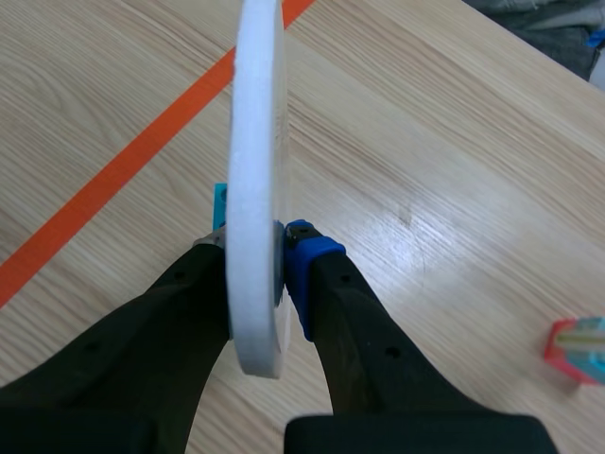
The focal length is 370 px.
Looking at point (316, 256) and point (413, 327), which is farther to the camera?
point (413, 327)

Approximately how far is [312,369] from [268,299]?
0.190 meters

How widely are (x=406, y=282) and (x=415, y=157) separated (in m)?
0.105

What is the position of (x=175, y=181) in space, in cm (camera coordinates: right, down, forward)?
(-9.7, -3.2, 26.8)

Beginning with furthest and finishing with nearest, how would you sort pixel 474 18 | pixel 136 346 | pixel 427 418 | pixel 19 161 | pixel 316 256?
pixel 474 18
pixel 19 161
pixel 316 256
pixel 136 346
pixel 427 418

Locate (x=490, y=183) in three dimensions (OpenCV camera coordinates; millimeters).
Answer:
(153, -34, 309)

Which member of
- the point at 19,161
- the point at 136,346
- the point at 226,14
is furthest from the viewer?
the point at 226,14

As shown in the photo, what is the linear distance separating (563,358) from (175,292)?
283mm

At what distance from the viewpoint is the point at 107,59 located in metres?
0.289

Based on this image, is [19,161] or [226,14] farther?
[226,14]

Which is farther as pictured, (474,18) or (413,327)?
(474,18)

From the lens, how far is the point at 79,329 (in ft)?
0.755

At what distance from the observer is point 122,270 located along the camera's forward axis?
24.5 cm

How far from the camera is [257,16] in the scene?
0.076 meters

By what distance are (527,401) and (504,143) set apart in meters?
0.208

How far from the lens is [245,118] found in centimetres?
7.1

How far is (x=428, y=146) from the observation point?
1.019 ft

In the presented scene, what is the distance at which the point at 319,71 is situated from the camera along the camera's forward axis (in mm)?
316

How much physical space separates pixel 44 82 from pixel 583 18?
0.568 metres

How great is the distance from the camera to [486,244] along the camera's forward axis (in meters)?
0.292

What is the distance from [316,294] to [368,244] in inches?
7.32

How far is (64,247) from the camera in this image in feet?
0.797

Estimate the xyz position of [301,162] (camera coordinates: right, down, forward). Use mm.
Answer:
(-6, -49, 288)
